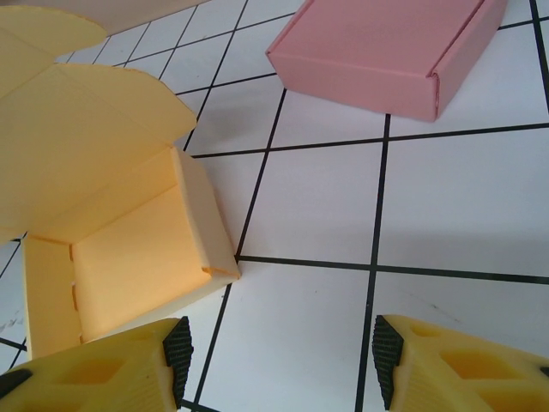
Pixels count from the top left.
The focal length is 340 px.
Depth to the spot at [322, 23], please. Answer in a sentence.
It's roughly 11.2 inches from the lens.
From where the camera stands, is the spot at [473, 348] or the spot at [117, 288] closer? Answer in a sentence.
The spot at [473, 348] is in front.
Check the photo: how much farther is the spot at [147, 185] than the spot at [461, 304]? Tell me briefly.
About 4.1 inches further away.
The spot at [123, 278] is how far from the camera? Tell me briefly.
Estimated at 10.9 inches.
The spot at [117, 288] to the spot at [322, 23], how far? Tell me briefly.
Approximately 11.0 inches.
